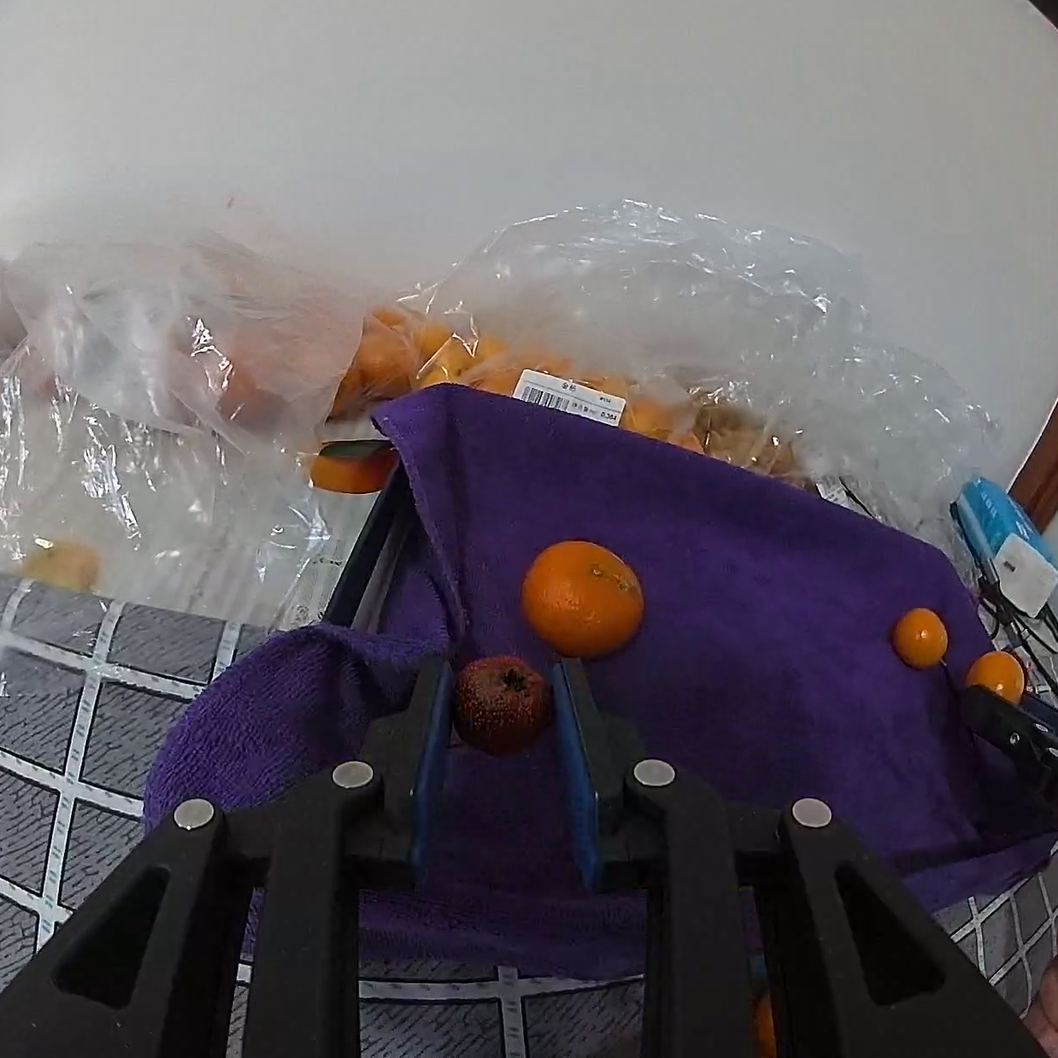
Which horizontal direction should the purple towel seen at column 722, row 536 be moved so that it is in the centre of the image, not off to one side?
Left.
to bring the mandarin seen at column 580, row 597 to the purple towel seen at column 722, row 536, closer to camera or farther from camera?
Farther.
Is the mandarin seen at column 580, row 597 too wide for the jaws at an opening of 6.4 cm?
No.
